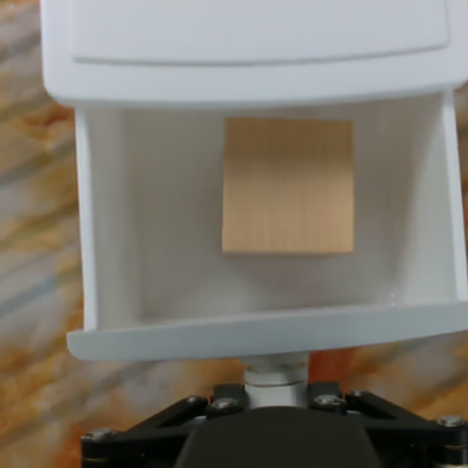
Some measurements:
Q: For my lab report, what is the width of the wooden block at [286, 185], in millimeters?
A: Width-wise, the wooden block at [286, 185] comes in at 59 mm.
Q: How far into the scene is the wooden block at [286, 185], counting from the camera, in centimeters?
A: From where the picture was taken, the wooden block at [286, 185] is about 26.7 cm away.
